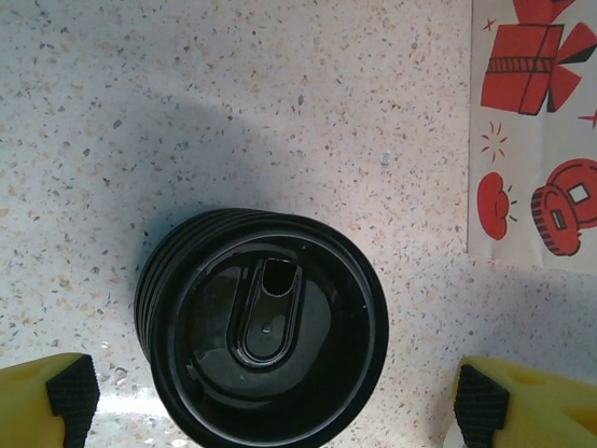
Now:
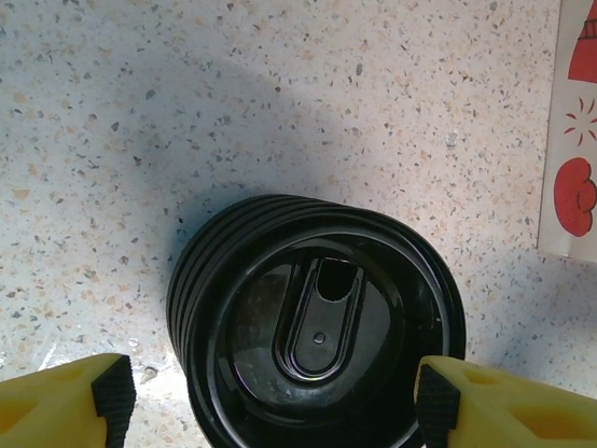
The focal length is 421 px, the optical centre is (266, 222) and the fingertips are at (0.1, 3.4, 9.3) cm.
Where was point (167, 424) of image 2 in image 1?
[137, 422]
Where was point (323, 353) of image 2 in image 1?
[271, 341]
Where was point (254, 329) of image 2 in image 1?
[210, 321]
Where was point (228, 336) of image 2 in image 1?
[187, 328]
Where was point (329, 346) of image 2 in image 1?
[275, 334]
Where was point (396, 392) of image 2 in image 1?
[336, 373]
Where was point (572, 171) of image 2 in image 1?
[490, 184]
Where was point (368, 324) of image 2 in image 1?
[310, 316]
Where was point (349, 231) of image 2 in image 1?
[285, 233]
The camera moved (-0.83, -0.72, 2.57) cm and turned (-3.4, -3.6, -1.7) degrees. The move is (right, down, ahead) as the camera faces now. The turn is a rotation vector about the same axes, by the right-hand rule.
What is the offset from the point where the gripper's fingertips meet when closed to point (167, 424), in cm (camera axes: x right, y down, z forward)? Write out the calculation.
Same point in image 1: (137, 422)
Lens distortion: small
Without the rotation = (137, 422) rotated by (3.4, 3.6, 1.7) degrees = (163, 386)
Parallax in y = 386 - 424 = -38 px
Pixels from centre = 386 - 222 = 164 px
Depth = (focal length * move down - pixels from centre * move ahead) / parallax = (421 * (-0.72) - 164 * 2.57) / (-38) = (-303.12 - 421.48) / (-38) = -724.6 / (-38) = 19.1 cm
Right of the camera = (x - centre x) * depth / focal length = (167 - 266) * 19.1 / 421 = -4.5 cm
Down from the camera = (y - centre y) * depth / focal length = (424 - 222) * 19.1 / 421 = 9.2 cm
From the fingertips = (right, down, depth) - fingertips = (-4.5, 9.2, 19.1) - (0.1, 3.4, 9.3) = (-4.6, 5.8, 9.8) cm
Between the fingers? no
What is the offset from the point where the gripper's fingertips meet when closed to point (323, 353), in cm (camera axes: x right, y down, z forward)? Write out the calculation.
Same point in image 1: (271, 341)
Lens distortion: small
Without the rotation = (271, 341) rotated by (3.4, 3.6, 1.7) degrees = (294, 315)
Parallax in y = 315 - 353 = -38 px
Pixels from centre = 315 - 222 = 93 px
Depth = (focal length * move down - pixels from centre * move ahead) / parallax = (421 * (-0.72) - 93 * 2.57) / (-38) = (-303.12 - 239.01) / (-38) = -542.13 / (-38) = 14.3 cm
Right of the camera = (x - centre x) * depth / focal length = (323 - 266) * 14.3 / 421 = 1.9 cm
Down from the camera = (y - centre y) * depth / focal length = (353 - 222) * 14.3 / 421 = 4.4 cm
From the fingertips = (right, down, depth) - fingertips = (1.9, 4.4, 14.3) - (0.1, 3.4, 9.3) = (1.8, 1.0, 5.0) cm
Between the fingers? no
